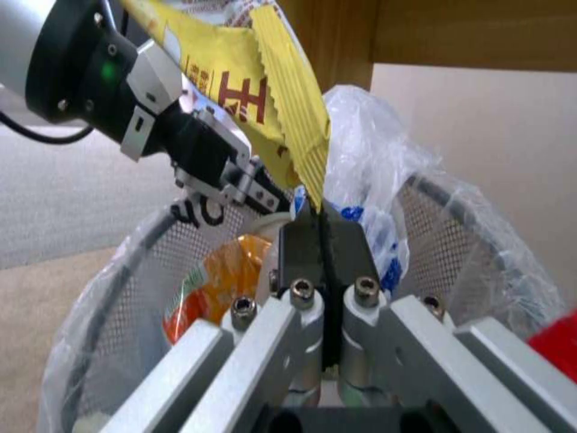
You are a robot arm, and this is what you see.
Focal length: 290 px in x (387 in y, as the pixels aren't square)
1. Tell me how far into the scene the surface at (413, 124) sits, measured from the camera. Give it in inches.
38.6
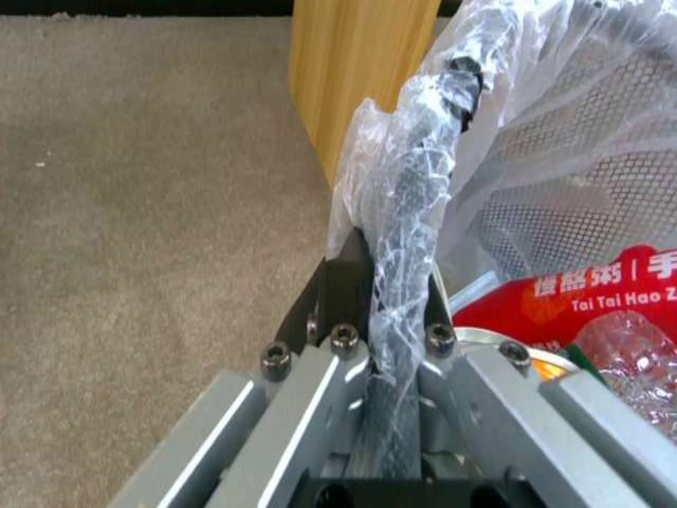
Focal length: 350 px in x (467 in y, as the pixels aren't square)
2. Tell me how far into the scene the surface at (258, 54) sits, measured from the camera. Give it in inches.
33.4
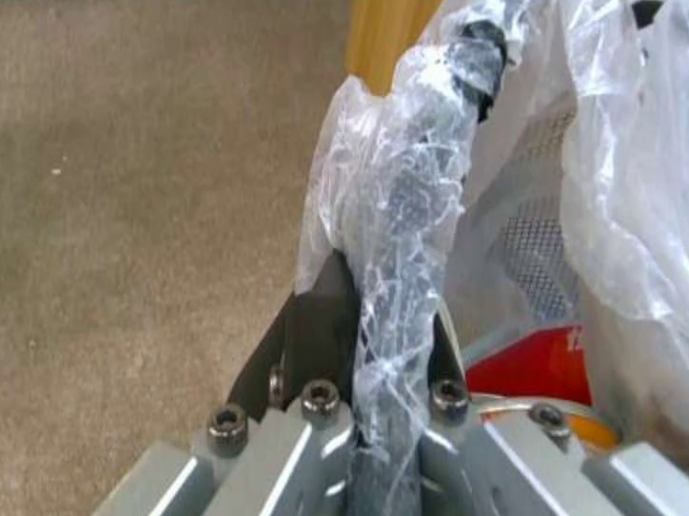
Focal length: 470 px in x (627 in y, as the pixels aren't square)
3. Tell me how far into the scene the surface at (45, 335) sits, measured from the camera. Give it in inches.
19.1
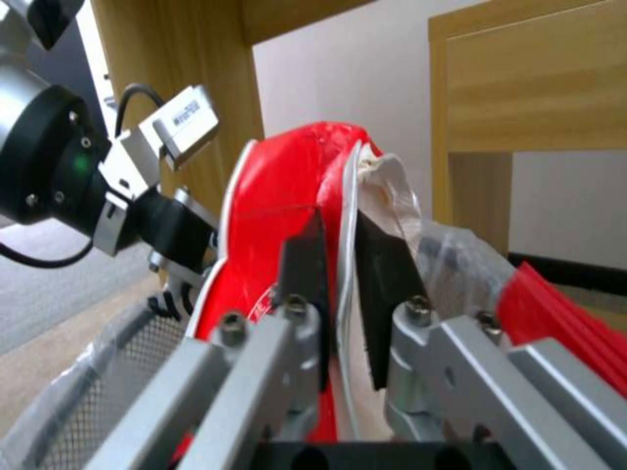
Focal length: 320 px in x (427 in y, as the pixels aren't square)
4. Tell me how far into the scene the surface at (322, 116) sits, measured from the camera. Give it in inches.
43.2
